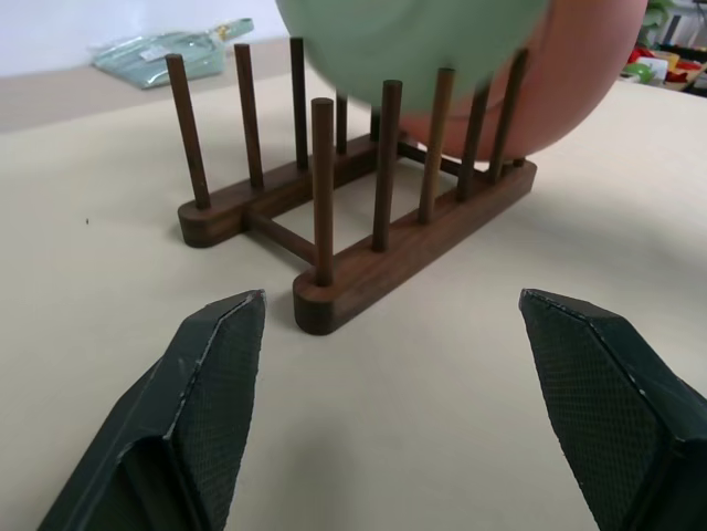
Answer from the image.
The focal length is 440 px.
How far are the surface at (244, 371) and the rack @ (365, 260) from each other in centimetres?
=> 12.5
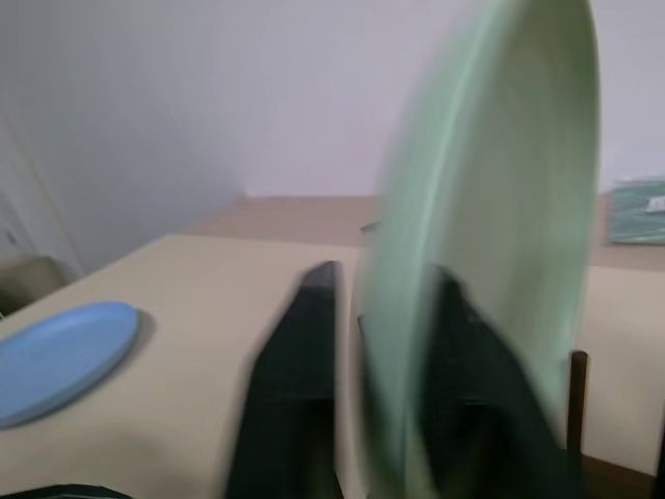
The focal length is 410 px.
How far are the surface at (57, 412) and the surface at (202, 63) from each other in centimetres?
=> 63.9
